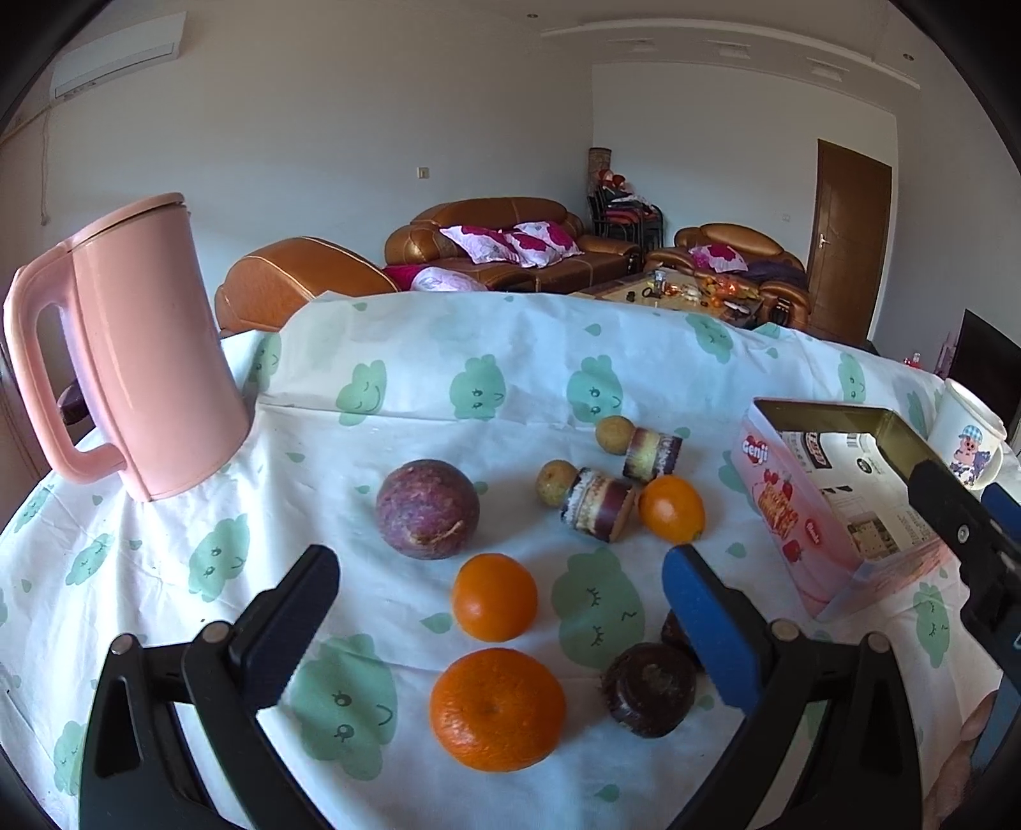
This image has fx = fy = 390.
Query: camera to the larger orange distance pls
Result: 0.101 m
Query: the open pink tin or the dark mangosteen nearer to camera
Result: the dark mangosteen
Query: is the purple passion fruit thinner than 0.03 m across
Result: nope
